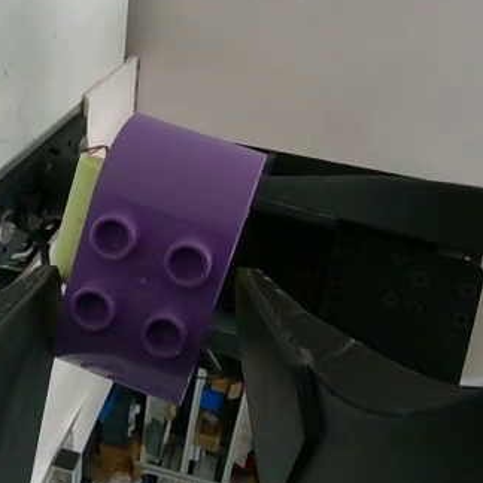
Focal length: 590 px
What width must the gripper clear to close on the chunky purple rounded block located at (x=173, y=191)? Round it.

3cm

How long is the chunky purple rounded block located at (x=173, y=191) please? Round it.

6cm

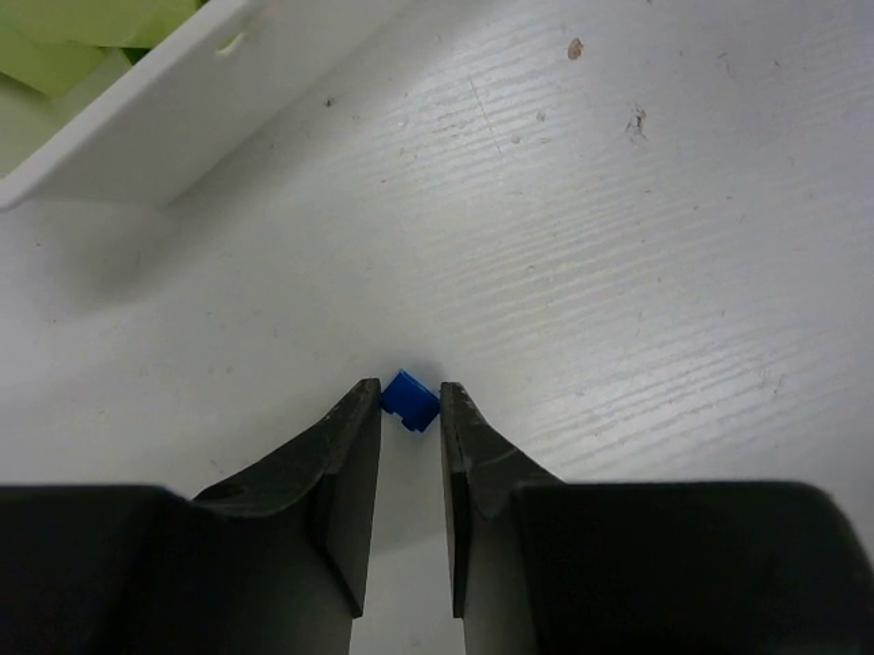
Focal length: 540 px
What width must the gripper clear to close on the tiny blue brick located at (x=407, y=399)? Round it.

1cm

